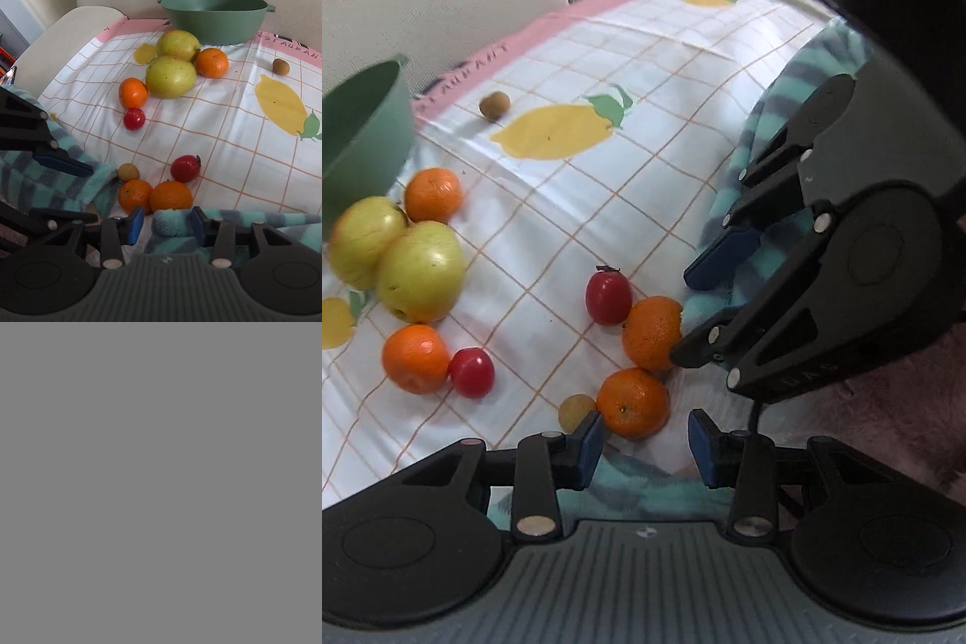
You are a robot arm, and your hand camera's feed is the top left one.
Guess how far the small brown fruit at column 280, row 66 is from the lens.
204 mm
Guess how far the surface at column 112, row 240 is from the lens.
73 mm
Guess how far the surface at column 141, row 53 is from the lens.
311 mm
Guess how far the surface at column 112, row 56 is from the lens.
343 mm
